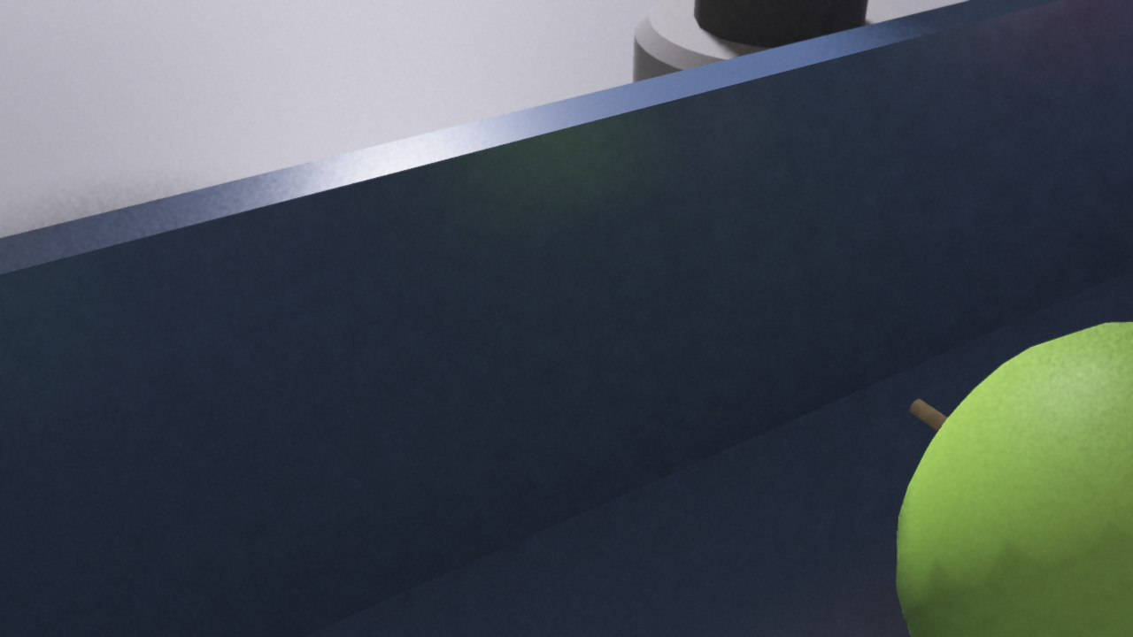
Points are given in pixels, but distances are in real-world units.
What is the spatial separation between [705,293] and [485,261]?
44mm

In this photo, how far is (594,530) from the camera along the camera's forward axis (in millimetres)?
192

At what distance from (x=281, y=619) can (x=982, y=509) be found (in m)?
0.10

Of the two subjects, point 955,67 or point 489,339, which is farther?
point 955,67

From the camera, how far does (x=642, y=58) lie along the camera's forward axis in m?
0.31

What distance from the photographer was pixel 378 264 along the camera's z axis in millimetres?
148

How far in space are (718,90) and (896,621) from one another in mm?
85

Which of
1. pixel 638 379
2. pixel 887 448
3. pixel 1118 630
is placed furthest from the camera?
pixel 887 448

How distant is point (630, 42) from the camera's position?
40.1 cm

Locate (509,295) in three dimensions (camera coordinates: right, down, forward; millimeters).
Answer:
(-8, -3, 163)

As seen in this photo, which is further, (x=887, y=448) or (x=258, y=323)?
(x=887, y=448)

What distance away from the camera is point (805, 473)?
0.20 metres

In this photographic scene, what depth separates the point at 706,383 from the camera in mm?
197

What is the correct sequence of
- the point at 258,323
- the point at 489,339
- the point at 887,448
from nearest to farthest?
the point at 258,323
the point at 489,339
the point at 887,448

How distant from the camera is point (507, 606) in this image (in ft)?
0.58

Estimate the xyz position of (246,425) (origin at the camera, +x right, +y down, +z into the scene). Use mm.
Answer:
(-42, 14, 149)

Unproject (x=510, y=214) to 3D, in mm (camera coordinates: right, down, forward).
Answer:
(-8, -14, 156)

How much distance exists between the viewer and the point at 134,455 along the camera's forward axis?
14.1cm

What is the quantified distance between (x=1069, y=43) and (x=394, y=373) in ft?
0.46

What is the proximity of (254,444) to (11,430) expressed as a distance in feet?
0.10

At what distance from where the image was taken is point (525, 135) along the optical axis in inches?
5.99

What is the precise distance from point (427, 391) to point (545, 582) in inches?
1.60
